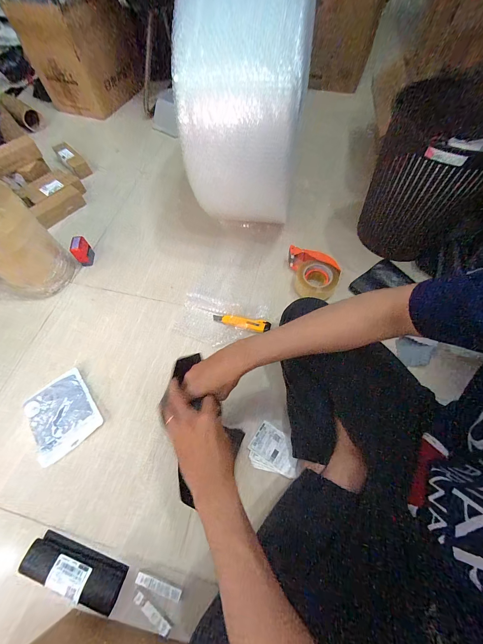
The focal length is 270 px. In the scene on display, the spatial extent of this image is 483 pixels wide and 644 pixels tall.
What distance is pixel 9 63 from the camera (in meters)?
1.552

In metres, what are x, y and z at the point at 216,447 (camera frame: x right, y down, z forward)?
(-0.037, 0.187, 0.400)

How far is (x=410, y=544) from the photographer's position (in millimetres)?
427

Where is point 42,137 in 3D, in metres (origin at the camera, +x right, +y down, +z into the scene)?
(-0.997, -0.925, 1.347)

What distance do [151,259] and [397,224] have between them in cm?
77.3

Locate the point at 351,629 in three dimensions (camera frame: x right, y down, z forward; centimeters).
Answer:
(15.5, 43.3, 37.8)

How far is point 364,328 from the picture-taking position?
1.350 ft

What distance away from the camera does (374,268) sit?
81.7 centimetres

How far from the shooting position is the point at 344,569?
42.6 centimetres

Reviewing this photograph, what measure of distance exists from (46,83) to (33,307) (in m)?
1.309

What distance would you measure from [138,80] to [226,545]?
169.5cm

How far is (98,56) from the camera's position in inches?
46.51

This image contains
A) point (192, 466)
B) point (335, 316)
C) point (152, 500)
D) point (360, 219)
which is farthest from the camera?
point (360, 219)

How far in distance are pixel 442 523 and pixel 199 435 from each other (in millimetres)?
309

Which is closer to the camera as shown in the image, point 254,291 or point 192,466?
point 192,466

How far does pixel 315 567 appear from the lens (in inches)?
17.09

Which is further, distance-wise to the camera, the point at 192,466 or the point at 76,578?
the point at 76,578

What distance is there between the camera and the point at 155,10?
980mm

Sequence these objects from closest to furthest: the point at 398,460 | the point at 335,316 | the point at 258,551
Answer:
the point at 258,551, the point at 335,316, the point at 398,460

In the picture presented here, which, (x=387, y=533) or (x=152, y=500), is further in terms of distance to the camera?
(x=152, y=500)

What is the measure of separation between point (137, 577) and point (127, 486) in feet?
0.541

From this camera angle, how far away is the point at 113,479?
62.6cm

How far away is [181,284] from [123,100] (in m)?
1.115
